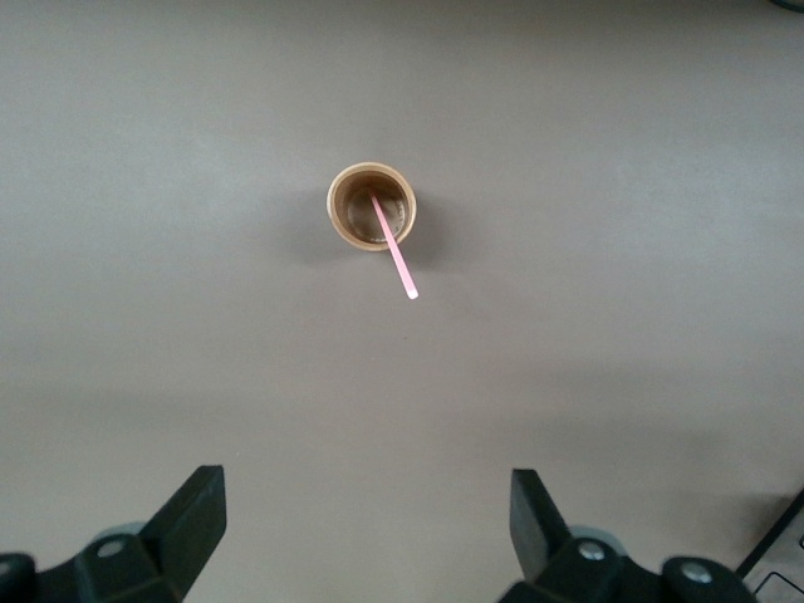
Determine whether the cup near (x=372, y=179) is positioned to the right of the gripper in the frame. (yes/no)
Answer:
no
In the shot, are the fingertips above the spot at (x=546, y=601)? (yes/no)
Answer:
Yes.
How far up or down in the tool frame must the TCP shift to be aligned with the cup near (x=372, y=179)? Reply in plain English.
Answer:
The up/down offset of the cup near (x=372, y=179) from the tool axis, in the gripper's frame, is 5.7 inches up.
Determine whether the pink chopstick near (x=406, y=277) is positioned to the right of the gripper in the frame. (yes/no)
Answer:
yes
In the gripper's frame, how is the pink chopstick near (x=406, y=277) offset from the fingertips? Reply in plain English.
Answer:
The fingertips will meet the pink chopstick near (x=406, y=277) after a gripper-frame move of 0.6 inches right, 2.1 inches up and 10.0 inches forward.
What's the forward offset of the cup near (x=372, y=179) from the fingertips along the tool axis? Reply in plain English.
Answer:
Along where the gripper points, the separation between its tips and the cup near (x=372, y=179) is 13.5 inches.
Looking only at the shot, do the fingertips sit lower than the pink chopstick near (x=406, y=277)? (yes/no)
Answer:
Yes.
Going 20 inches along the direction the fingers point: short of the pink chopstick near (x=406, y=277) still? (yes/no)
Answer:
no
